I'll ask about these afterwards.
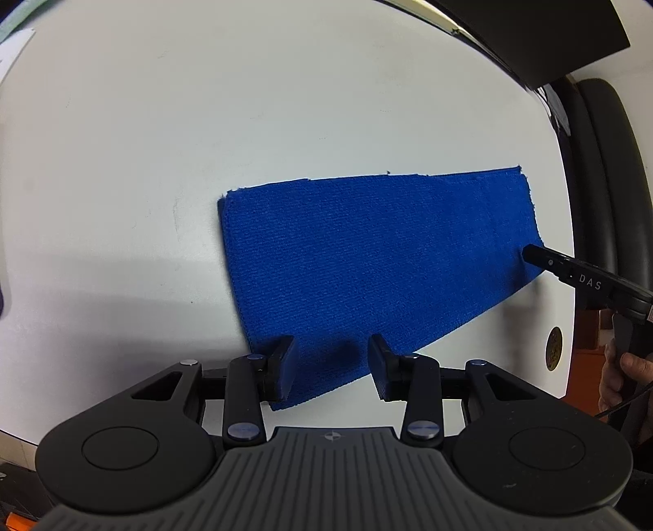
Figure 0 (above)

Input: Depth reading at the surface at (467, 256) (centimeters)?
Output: 23.7
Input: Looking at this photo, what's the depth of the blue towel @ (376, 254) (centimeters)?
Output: 19.1
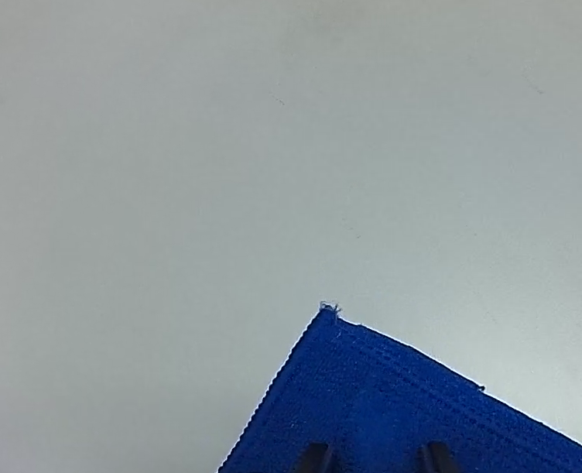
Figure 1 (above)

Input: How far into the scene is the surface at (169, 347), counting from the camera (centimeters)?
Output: 20.8
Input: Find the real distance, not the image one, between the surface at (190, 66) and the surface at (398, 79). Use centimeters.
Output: 9.9
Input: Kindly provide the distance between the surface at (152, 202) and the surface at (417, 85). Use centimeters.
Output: 11.9
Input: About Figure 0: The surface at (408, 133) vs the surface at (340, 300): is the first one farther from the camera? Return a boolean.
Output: true
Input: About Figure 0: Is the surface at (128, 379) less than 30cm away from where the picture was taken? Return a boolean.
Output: true
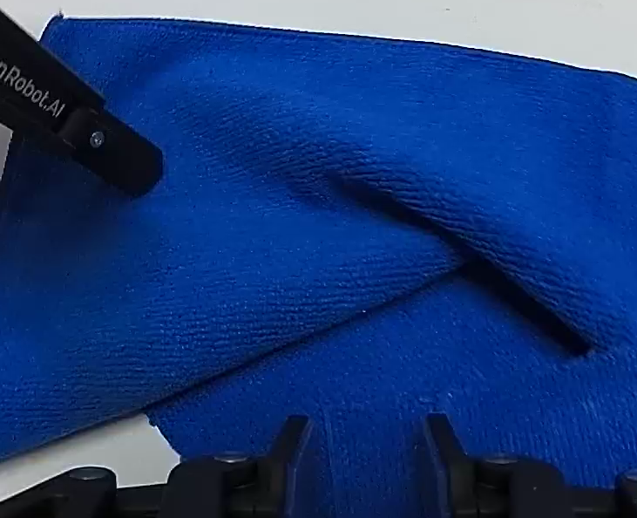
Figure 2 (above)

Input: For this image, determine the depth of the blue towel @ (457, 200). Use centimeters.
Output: 18.3
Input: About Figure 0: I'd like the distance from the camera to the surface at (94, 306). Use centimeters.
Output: 12.2
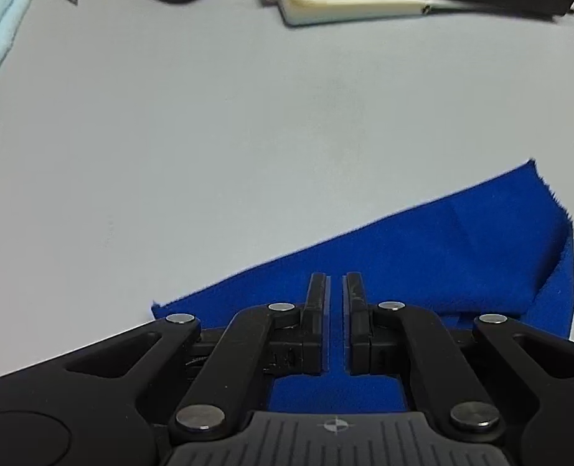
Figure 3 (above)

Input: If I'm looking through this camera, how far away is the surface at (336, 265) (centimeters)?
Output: 32.5
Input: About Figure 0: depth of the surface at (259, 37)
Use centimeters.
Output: 17.7
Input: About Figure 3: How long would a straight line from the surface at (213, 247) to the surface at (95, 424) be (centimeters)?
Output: 26.3
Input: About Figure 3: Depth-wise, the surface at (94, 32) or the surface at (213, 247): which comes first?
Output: surface at (213, 247)
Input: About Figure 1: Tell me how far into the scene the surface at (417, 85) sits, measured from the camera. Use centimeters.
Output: 23.0
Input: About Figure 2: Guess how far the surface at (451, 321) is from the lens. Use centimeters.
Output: 19.3
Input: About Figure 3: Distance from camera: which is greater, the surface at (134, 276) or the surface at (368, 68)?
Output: surface at (368, 68)
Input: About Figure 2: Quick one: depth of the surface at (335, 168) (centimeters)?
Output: 20.1
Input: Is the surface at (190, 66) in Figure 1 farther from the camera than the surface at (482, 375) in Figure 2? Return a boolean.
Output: true
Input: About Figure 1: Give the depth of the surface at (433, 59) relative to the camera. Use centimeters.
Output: 23.5
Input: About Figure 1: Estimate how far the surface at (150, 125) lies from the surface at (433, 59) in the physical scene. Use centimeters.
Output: 12.7
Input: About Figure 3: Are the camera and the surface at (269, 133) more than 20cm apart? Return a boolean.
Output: true
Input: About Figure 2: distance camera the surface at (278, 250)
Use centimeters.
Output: 20.1
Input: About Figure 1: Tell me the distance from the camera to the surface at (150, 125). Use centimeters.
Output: 25.8
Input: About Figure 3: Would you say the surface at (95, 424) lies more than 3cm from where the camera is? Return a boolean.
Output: true
